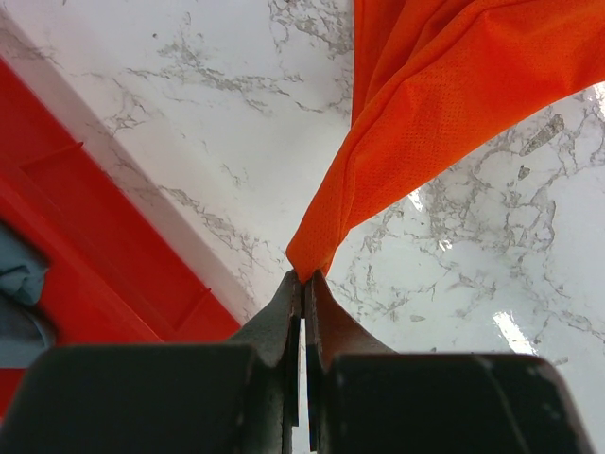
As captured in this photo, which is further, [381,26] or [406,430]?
[381,26]

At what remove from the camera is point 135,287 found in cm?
25.3

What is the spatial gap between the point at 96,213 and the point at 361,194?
0.196 m

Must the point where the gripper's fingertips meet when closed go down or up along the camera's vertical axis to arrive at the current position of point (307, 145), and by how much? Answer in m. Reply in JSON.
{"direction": "up", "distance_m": 0.071}

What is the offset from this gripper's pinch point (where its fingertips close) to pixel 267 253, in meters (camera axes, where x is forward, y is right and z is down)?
(0.135, -0.030, 0.000)

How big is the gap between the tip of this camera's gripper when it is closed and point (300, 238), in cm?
1.8

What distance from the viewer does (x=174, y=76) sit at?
23.6 cm

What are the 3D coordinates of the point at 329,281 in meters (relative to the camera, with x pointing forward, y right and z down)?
(0.282, 0.016, 0.040)

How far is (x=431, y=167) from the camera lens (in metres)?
0.163

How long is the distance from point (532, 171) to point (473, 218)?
0.136ft

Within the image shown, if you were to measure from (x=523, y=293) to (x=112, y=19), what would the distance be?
318mm

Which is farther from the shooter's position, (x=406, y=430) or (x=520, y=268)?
(x=520, y=268)

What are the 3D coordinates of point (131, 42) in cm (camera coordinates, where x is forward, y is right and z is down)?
(23.2, -11.1, -11.8)

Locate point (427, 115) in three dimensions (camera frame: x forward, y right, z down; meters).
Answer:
(0.157, 0.051, -0.048)

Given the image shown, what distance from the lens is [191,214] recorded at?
0.936ft

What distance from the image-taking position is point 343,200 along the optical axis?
13.7cm

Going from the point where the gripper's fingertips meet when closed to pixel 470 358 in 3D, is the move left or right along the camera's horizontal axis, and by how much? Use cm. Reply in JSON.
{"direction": "right", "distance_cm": 1.6}

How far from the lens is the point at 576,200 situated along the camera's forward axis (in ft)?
0.686

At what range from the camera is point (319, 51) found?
20.7cm

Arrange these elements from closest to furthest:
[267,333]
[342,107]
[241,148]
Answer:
[267,333] → [342,107] → [241,148]

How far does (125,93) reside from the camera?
250 millimetres

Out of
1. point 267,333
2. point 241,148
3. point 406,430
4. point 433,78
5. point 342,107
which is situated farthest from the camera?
point 241,148

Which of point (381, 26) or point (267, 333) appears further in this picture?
point (381, 26)

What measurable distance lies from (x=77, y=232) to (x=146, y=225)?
67 mm

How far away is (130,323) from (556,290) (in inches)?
10.90

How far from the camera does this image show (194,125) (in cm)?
24.8

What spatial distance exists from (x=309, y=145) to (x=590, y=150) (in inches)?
6.10
